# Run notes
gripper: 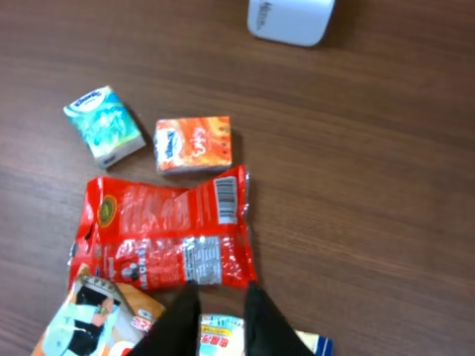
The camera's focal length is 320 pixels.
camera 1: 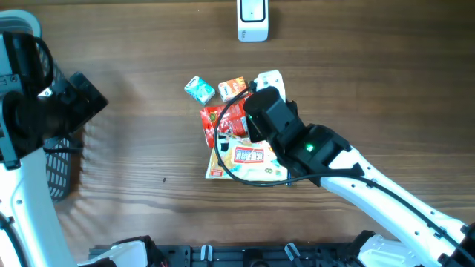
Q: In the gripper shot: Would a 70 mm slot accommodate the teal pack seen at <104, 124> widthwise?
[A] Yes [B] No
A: A
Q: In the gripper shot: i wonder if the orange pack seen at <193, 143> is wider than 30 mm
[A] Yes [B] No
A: A
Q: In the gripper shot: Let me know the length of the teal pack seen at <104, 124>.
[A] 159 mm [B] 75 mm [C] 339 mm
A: B
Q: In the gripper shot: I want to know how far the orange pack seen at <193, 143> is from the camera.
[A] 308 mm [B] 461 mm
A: A
